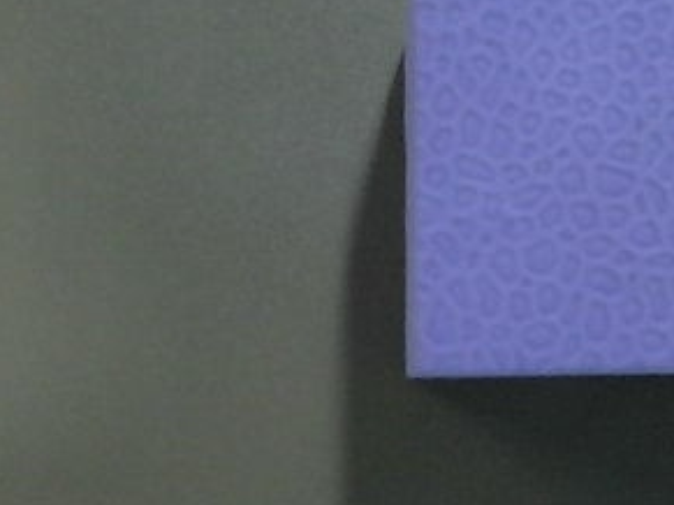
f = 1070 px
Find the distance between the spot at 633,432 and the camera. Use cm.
Around 18.4 cm

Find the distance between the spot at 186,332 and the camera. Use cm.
Around 18.8 cm

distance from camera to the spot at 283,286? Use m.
Around 0.189 m

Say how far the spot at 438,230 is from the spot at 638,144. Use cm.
Around 2.7 cm

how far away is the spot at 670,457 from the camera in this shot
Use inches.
Around 7.2 in

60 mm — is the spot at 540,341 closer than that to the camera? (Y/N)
N

